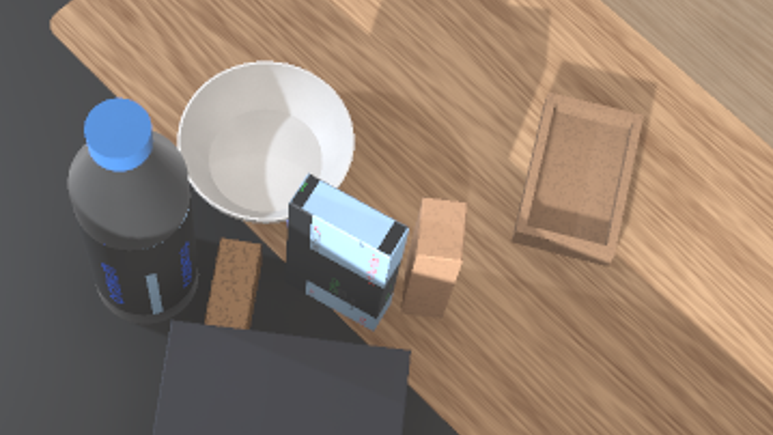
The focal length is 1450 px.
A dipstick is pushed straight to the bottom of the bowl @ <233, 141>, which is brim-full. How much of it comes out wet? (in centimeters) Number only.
3
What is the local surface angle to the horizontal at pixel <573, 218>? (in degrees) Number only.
0
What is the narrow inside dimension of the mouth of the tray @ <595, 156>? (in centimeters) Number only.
5
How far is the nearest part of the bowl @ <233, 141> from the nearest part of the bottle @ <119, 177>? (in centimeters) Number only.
2
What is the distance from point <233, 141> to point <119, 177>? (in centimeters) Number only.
19
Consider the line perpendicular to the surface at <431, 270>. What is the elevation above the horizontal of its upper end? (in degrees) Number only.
0
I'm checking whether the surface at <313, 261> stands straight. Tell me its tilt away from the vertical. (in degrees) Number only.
0
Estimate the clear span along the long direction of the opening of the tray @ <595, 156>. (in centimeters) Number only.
8
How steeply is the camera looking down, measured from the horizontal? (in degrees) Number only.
66
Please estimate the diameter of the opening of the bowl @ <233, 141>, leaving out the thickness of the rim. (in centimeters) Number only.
10
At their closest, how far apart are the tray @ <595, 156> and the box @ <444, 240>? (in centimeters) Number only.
4
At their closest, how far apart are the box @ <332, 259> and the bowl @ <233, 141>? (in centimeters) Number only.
1
